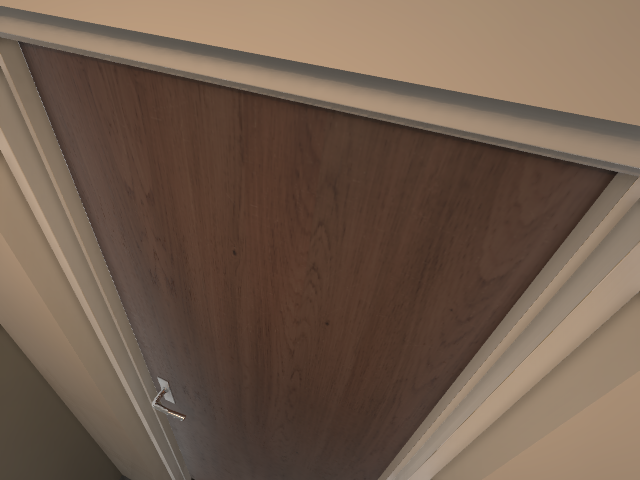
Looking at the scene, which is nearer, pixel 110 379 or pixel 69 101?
pixel 69 101

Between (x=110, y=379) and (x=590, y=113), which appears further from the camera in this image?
(x=110, y=379)

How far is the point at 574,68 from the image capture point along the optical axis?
155 millimetres

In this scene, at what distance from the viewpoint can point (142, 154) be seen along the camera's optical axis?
1.478 feet

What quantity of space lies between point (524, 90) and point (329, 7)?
0.13 metres

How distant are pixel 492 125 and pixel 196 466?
1.82 meters

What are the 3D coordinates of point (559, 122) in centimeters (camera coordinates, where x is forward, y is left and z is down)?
(21.1, -17.7, -8.7)

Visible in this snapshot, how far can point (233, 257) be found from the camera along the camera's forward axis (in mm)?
505

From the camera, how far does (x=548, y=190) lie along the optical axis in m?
0.29

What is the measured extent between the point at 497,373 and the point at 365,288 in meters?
0.20

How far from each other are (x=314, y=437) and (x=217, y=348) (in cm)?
36.8

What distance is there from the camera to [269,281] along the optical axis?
0.51 meters

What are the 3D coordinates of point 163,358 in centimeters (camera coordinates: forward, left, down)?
(84.0, 46.0, 34.8)

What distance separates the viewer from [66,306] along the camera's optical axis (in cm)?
64.6

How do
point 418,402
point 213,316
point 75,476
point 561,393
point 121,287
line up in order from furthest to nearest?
1. point 75,476
2. point 121,287
3. point 213,316
4. point 418,402
5. point 561,393

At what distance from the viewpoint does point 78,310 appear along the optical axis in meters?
0.68

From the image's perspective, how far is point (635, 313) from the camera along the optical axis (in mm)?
251

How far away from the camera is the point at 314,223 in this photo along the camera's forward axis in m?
0.41

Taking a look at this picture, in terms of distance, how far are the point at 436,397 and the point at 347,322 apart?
219 mm

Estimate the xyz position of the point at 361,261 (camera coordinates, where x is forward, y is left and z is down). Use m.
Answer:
(0.416, -0.061, 0.031)

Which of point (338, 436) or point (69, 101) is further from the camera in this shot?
point (338, 436)

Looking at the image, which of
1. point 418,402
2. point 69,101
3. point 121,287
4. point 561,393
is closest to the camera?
point 561,393

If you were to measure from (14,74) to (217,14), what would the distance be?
1.465 feet
